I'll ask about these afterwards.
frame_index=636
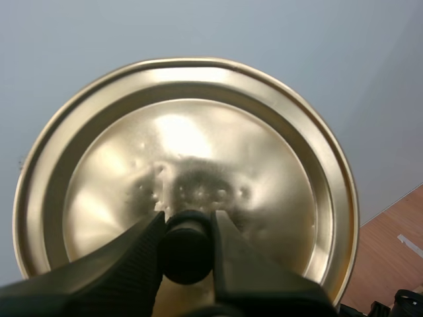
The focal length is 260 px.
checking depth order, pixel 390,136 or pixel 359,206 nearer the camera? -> pixel 390,136
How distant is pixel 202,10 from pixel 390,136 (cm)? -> 39.9
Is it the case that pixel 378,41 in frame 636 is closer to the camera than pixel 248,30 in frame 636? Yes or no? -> No
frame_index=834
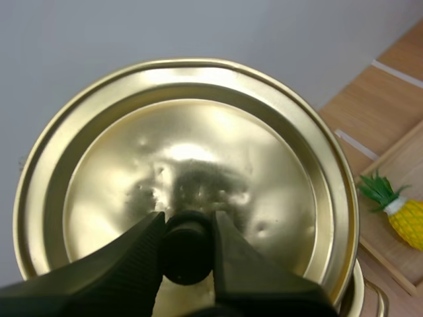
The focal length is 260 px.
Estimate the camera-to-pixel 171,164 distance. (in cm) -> 13.7
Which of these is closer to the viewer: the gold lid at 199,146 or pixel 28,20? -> gold lid at 199,146
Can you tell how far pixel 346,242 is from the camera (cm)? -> 13.0
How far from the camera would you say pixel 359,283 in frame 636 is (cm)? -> 50.8
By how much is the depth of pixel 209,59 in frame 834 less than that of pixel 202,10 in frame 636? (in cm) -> 13.2
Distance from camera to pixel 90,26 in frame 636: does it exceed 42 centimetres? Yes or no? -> No
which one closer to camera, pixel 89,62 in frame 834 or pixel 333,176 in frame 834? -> pixel 333,176 in frame 834
